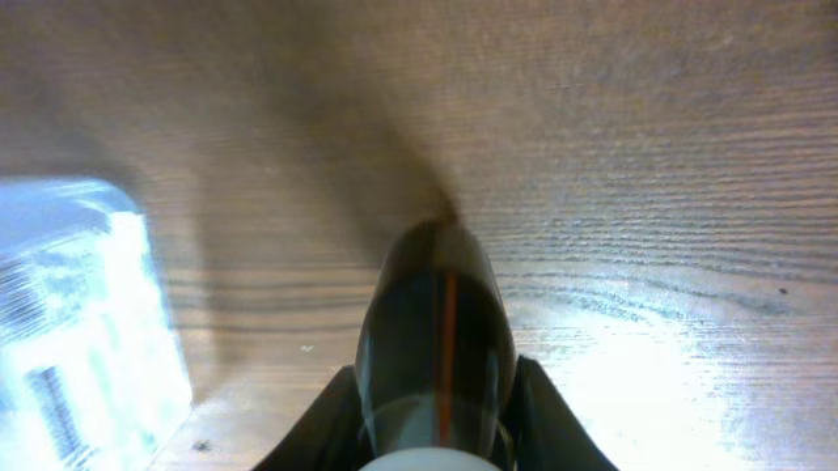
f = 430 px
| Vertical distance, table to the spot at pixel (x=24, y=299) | 58 millimeters |
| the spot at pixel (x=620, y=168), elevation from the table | 0 millimeters |
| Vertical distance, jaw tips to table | 70 millimeters |
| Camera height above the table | 150 millimeters |
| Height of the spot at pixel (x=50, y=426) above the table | 64 millimeters |
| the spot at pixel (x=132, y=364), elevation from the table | 30 millimeters |
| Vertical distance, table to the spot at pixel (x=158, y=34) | 0 millimeters |
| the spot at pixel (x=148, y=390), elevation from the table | 26 millimeters |
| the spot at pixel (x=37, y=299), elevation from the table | 55 millimeters |
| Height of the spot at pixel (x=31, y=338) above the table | 61 millimeters |
